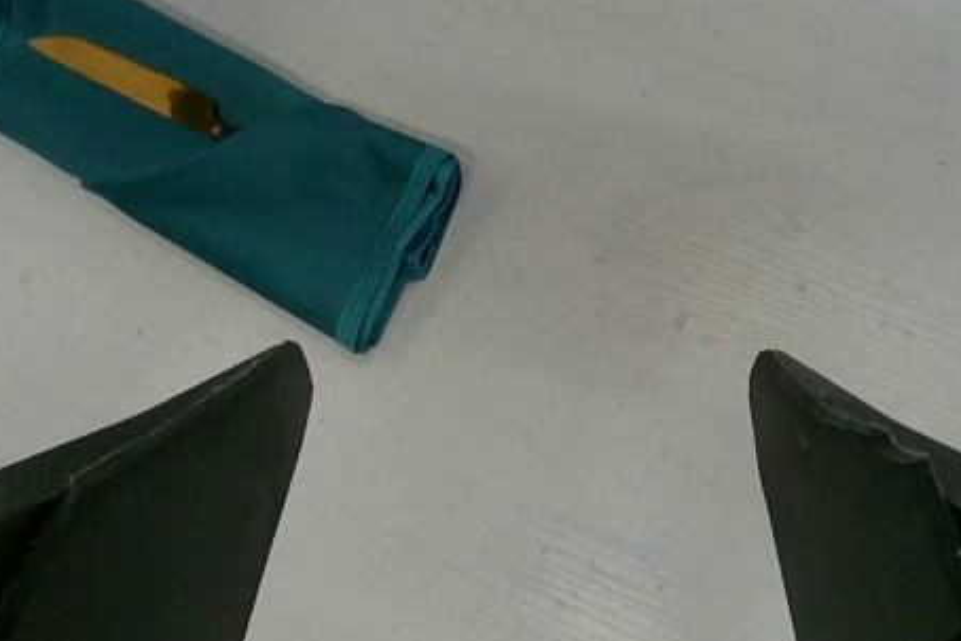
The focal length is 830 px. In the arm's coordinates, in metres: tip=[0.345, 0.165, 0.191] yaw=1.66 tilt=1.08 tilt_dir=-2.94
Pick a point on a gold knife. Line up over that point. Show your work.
Gold knife: at (149, 87)
Spot straight below the gripper: (640, 404)
Offset right in the picture: about -0.216 m
Offset up in the picture: about 0.137 m
Picture right, in the arm's axes = (cos(yaw), sin(yaw)) = (cos(1.66), sin(1.66)) = (-0.089, 0.996)
Picture up, in the arm's axes = (-sin(yaw), cos(yaw)) = (-0.996, -0.089)
Move = offset right * picture right + offset up * picture up = -0.216 * (-0.089, 0.996) + 0.137 * (-0.996, -0.089) = (-0.117, -0.227) m
Target = tip + move = (0.345, 0.165) + (-0.117, -0.227) = (0.228, -0.062) m
Distance to move = sqrt((-0.117)^2 + (-0.227)^2) = 0.255 m
Already lined up (within 0.02 m)? 0.255 >= 0.02, so no
